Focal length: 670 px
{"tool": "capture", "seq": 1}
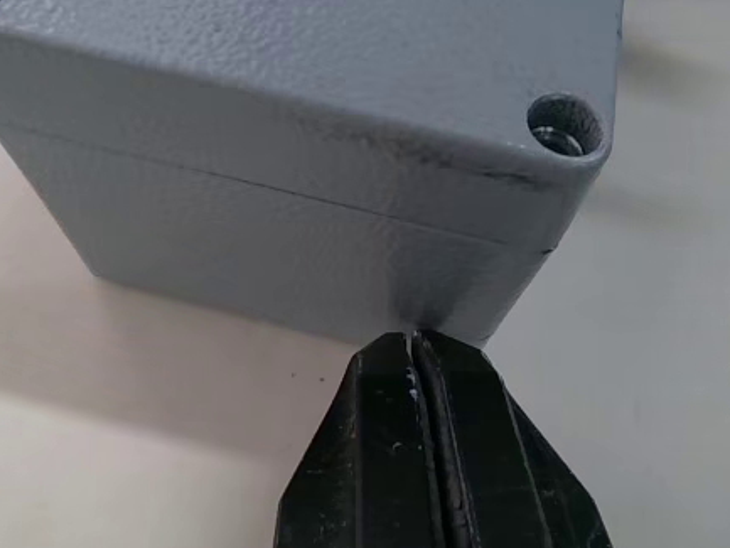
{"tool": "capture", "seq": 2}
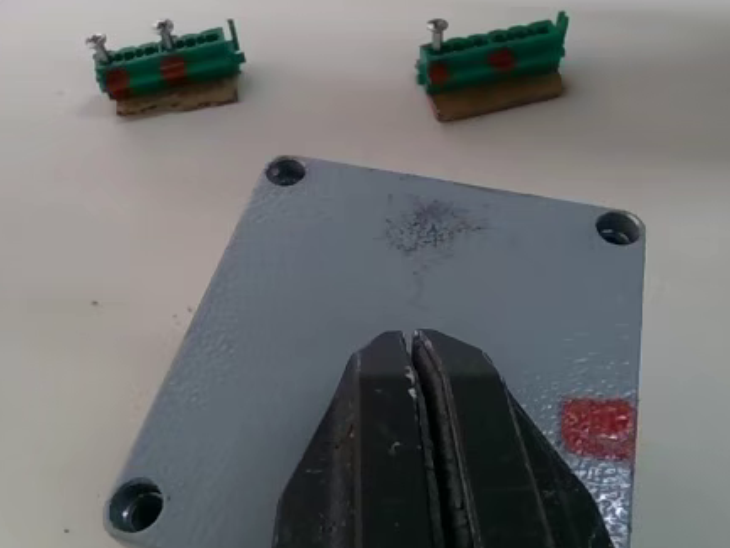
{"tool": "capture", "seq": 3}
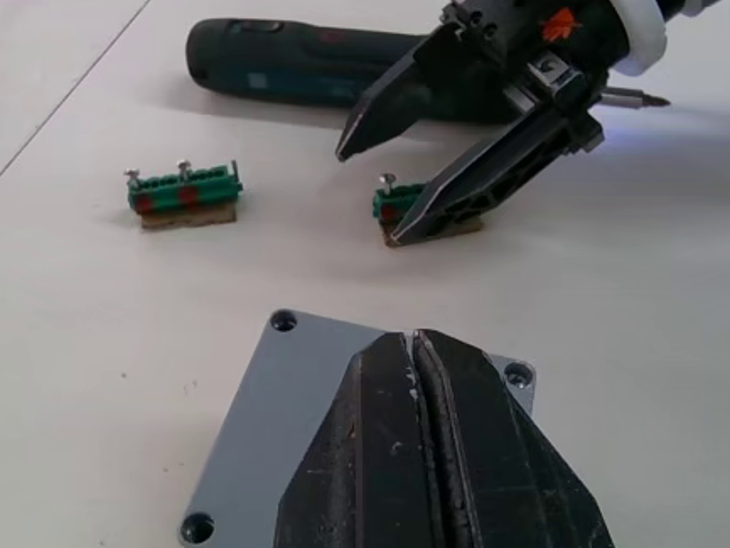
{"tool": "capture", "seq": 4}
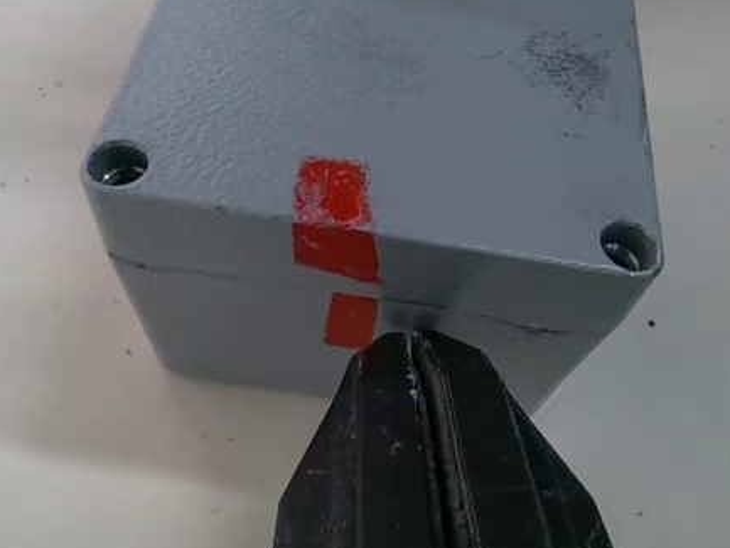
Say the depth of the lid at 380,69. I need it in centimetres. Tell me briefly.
Its depth is about 9.6 centimetres.
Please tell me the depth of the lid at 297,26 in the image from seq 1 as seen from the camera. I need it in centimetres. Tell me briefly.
Its depth is about 6.9 centimetres.
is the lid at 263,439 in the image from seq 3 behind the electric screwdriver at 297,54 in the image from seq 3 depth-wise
No.
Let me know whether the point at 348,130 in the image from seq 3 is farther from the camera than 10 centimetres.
Yes.
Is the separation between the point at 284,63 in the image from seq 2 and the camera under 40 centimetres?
Yes.
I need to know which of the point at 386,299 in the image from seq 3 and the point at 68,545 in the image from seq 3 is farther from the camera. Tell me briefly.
My answer is the point at 386,299 in the image from seq 3.
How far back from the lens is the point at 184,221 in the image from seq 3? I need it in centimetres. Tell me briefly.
I'd estimate 28.9 centimetres.
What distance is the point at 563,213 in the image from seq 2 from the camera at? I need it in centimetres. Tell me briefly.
The camera is 12.1 centimetres from the point at 563,213 in the image from seq 2.
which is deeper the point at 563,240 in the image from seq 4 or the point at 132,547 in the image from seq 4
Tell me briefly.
Probably the point at 132,547 in the image from seq 4.
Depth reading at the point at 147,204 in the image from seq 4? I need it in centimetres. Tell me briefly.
I'd say 8.1 centimetres.
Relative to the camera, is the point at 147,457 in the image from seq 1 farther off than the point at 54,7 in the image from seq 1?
Yes.
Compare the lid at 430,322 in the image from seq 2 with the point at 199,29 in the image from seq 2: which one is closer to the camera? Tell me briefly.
Looks like the lid at 430,322 in the image from seq 2.
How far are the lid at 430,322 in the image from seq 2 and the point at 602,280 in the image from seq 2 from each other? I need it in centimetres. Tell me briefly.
Best guess: 3.0 centimetres.
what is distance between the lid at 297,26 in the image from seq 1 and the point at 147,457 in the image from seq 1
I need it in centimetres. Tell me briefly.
It comes to 7.2 centimetres.
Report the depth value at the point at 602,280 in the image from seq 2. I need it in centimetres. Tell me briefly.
About 11.2 centimetres.
